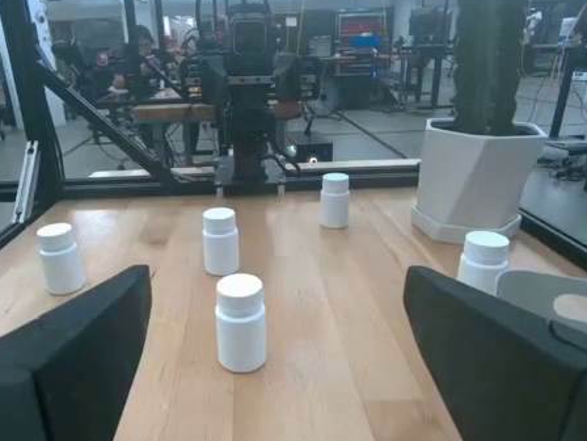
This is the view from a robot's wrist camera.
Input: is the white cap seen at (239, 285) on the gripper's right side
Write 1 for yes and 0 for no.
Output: 0
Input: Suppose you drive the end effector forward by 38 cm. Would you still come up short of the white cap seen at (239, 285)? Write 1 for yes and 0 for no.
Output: 0
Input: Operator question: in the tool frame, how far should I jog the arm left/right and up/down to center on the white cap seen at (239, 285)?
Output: left by 1.3 cm; down by 11.1 cm
